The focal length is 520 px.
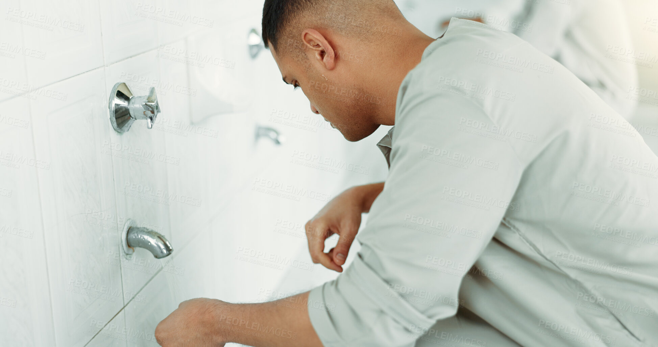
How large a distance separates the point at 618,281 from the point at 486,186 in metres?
0.27

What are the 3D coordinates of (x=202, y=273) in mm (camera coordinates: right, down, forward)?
(-276, 220, 1133)

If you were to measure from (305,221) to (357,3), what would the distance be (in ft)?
3.60

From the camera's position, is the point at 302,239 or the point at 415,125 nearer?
the point at 415,125

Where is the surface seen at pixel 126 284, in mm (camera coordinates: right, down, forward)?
(-329, 180, 842)

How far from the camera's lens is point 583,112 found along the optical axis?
63 cm

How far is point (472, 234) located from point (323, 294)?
204 millimetres

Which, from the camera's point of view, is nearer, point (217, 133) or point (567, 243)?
point (567, 243)

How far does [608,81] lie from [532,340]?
149cm

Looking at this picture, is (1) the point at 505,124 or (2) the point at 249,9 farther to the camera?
(2) the point at 249,9

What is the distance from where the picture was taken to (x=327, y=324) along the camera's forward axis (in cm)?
65

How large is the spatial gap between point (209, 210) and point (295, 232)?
0.64m

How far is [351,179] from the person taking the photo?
2.36 meters

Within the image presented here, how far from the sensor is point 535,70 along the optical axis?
66 centimetres

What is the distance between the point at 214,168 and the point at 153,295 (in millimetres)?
292

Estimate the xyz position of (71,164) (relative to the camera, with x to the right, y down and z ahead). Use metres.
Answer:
(-0.33, -0.01, 0.67)

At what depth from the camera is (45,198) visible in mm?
633

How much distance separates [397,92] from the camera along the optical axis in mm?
796

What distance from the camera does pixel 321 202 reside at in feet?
6.49

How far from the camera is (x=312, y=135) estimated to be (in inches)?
70.7

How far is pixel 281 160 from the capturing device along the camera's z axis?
152 centimetres

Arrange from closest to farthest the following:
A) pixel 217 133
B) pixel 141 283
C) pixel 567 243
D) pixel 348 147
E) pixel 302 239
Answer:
1. pixel 567 243
2. pixel 141 283
3. pixel 217 133
4. pixel 302 239
5. pixel 348 147

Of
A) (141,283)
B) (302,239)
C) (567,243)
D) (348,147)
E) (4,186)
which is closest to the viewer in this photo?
(4,186)
